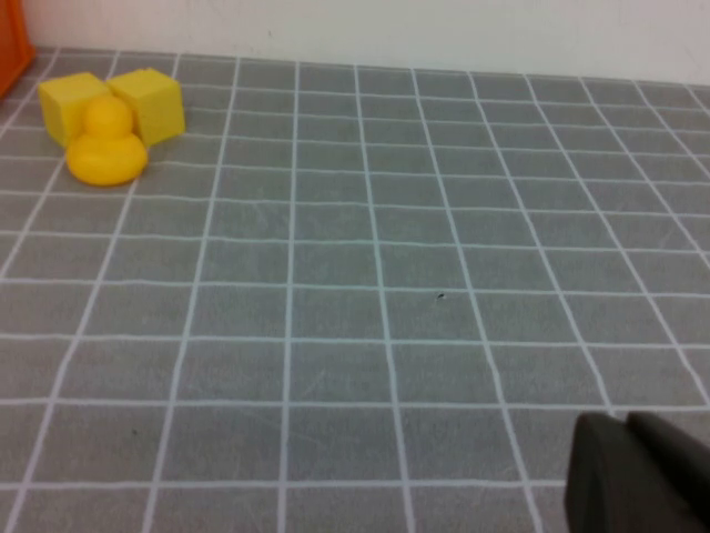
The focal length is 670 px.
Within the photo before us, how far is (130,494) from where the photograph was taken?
0.855ft

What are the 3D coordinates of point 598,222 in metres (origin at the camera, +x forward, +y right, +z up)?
(0.437, 0.159, 0.038)

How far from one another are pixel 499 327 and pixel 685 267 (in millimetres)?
140

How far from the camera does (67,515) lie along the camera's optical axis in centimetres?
25.1

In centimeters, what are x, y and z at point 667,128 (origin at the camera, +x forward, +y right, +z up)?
(55.1, 25.5, 12.4)

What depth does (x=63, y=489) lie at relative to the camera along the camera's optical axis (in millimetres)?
259

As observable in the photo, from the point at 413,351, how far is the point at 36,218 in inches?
8.75

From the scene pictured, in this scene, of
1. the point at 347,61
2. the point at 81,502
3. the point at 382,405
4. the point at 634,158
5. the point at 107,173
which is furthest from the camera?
the point at 347,61

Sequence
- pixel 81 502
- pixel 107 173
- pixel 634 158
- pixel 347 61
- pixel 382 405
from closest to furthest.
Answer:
pixel 81 502
pixel 382 405
pixel 107 173
pixel 634 158
pixel 347 61

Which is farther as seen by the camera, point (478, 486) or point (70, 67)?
point (70, 67)

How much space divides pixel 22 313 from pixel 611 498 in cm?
30.4

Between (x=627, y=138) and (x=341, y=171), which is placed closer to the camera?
(x=341, y=171)

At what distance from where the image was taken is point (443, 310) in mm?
358

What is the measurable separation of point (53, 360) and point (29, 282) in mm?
56

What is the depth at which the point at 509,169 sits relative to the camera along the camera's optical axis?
1.561ft

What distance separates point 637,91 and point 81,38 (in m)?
0.470

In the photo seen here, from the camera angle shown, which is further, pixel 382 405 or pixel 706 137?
pixel 706 137

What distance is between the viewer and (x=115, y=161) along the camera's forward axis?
401mm

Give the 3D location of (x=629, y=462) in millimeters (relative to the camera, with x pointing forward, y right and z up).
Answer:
(95, 39, -25)

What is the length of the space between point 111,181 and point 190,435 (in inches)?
7.44

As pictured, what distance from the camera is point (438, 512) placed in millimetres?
269

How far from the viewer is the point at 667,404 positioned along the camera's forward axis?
0.325 m

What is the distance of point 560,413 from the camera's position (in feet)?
1.029
